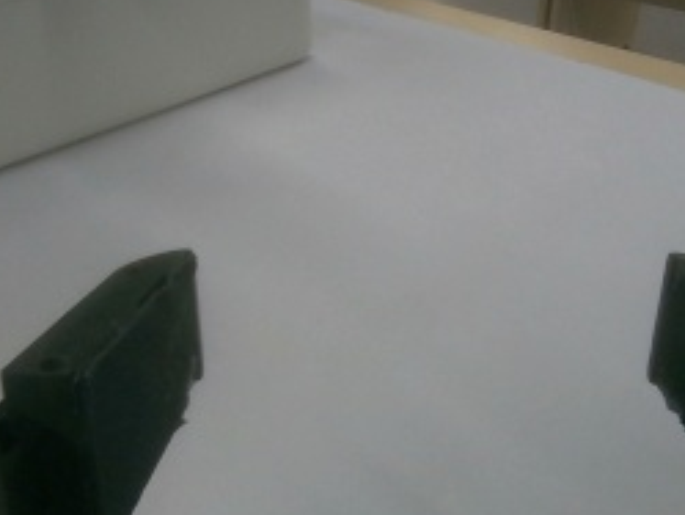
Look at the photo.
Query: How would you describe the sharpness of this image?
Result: The image is somewhat blurry and lacks fine detail.
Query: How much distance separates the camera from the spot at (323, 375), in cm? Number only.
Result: 23.9
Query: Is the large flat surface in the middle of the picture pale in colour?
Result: Yes, it is pale.
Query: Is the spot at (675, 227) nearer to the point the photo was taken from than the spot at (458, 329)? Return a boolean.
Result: False
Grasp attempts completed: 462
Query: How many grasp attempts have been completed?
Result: A total of 462 grasp attempts have been completed.
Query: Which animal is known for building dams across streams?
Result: The beaver
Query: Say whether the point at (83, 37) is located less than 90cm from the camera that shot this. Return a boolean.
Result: True
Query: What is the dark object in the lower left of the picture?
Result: A gripper finger
